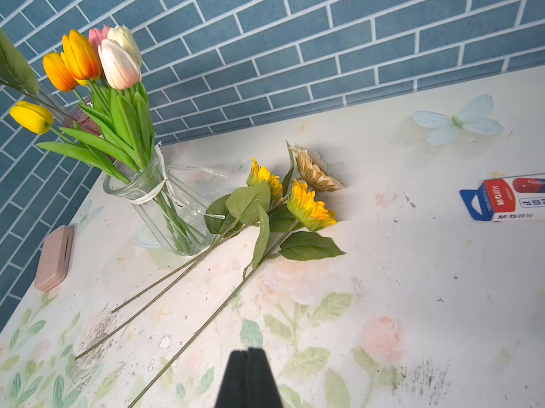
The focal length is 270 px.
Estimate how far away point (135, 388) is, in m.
0.41
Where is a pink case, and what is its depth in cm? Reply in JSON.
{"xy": [57, 245], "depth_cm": 66.8}
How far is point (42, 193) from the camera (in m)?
0.76
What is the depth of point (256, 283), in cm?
41.5
